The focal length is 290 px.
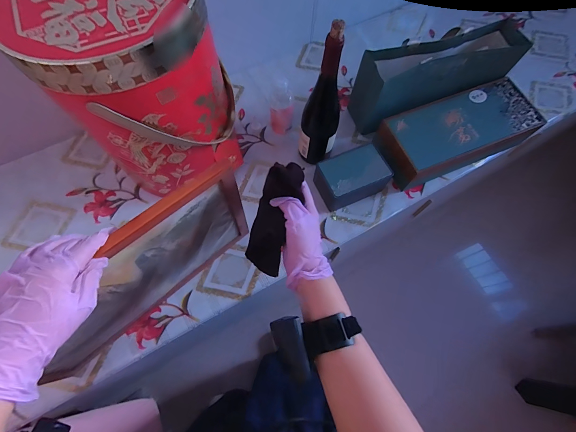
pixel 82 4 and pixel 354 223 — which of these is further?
pixel 354 223

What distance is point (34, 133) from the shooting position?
32.30 inches

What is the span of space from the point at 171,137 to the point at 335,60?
29.9 cm

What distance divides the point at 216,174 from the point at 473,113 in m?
0.633

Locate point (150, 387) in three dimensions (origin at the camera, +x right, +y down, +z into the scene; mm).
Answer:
(-561, 702, 1193)

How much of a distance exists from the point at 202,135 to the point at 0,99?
626 millimetres

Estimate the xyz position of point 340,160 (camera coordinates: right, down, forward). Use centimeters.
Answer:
(11.4, -12.1, 63.3)

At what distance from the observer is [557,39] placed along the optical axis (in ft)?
2.924

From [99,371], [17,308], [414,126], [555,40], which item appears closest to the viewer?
[17,308]

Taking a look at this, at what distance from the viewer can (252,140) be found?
740 mm

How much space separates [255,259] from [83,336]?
0.932 ft

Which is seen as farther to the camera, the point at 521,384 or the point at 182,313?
the point at 521,384

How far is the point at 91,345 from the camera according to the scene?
1.659 feet

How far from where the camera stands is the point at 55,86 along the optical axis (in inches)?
14.36

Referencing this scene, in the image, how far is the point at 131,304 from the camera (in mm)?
482

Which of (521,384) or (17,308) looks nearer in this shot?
(17,308)

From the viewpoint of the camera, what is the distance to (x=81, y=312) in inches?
10.94

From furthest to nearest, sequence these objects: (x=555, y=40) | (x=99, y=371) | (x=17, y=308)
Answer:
1. (x=555, y=40)
2. (x=99, y=371)
3. (x=17, y=308)

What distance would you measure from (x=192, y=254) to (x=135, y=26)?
0.332m

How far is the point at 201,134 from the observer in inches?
20.69

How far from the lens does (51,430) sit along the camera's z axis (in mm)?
265

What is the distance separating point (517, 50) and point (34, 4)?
0.888 metres

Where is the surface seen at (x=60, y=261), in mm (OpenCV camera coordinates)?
(-214, 43, 275)
